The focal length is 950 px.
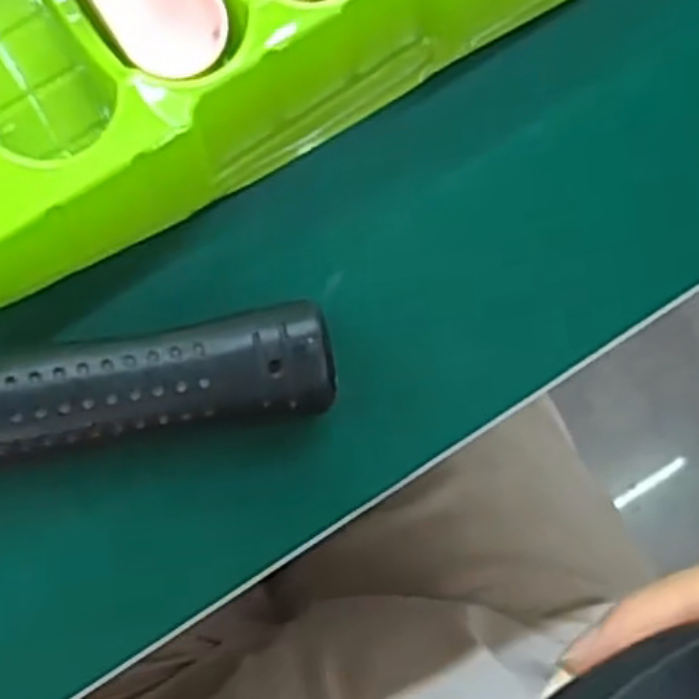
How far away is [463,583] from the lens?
0.419 meters

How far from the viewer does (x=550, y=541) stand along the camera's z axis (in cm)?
42.2

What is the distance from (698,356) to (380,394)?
91.7 centimetres

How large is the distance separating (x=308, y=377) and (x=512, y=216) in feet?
0.218

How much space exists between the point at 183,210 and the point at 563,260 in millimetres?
90

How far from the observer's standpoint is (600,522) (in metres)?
0.428

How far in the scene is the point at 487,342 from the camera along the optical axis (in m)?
0.230

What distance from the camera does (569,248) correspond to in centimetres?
23.3

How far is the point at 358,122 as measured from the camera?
0.730 ft

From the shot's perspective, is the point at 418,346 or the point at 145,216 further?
the point at 418,346

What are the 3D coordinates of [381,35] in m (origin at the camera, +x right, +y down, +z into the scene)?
(0.006, -0.068, 0.210)

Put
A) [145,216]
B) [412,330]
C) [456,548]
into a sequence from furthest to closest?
[456,548], [412,330], [145,216]

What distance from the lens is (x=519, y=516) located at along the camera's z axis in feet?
1.385

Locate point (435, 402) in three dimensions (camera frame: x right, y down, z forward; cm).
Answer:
(2.0, 1.2, 22.7)

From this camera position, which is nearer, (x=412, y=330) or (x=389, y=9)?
(x=389, y=9)

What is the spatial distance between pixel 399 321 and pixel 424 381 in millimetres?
15

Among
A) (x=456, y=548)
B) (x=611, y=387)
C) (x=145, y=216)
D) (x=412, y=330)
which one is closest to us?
(x=145, y=216)

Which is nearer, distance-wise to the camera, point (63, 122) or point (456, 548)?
point (63, 122)

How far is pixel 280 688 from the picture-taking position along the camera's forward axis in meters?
0.350

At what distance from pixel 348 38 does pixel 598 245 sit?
0.078 meters

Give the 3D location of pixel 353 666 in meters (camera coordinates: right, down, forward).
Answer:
(0.001, 0.119, 0.358)

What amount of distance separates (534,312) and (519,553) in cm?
21.5

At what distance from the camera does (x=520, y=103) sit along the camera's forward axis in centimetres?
23.3
